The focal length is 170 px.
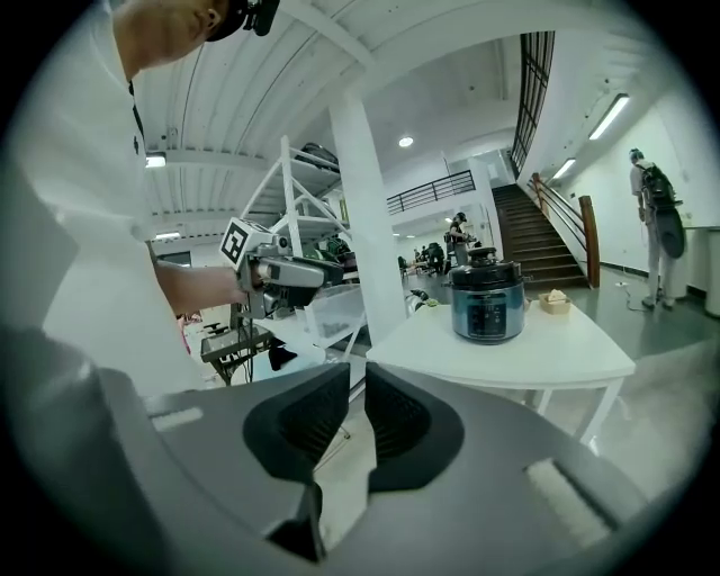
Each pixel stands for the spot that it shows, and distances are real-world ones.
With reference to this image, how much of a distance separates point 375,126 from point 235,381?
647.9 cm

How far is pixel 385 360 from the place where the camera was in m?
0.534

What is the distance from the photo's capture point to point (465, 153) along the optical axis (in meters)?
5.077

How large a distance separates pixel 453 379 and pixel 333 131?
1785 mm

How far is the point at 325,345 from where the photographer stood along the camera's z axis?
3.594 feet

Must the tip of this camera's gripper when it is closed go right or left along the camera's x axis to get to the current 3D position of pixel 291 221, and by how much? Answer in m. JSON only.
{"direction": "left", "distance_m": 0.399}

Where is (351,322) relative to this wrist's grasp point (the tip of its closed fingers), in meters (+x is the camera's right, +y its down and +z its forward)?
(-0.072, 0.261, 1.225)

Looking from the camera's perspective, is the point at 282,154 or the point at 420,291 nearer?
the point at 282,154

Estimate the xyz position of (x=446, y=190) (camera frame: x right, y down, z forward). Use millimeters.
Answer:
(3338, -3648, 5851)

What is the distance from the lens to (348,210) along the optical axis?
1.210 metres

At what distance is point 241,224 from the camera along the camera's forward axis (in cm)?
21.5

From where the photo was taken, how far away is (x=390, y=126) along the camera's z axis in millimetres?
4218

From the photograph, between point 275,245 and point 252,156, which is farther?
point 252,156

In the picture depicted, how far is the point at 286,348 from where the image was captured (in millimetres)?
852

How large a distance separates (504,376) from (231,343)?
181.1cm

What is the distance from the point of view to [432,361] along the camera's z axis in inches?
18.16

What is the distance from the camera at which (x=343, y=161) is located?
1157mm

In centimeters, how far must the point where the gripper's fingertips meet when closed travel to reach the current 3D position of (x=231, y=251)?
24.4

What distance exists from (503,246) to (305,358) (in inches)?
111.38

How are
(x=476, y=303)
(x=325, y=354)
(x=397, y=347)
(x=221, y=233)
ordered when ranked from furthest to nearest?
(x=221, y=233) > (x=325, y=354) > (x=397, y=347) > (x=476, y=303)

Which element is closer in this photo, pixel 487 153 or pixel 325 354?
pixel 325 354

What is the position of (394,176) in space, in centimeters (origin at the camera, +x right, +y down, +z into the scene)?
(145.3, -474.3, 676.7)

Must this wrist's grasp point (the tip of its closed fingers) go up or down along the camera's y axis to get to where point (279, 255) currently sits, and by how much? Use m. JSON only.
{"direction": "up", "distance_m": 0.097}

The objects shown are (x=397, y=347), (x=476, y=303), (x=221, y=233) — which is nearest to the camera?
(x=476, y=303)

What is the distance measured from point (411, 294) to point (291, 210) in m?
1.257

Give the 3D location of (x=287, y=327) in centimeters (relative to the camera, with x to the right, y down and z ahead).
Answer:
(-70.3, 42.8, 151.4)

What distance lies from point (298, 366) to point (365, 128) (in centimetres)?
177.5
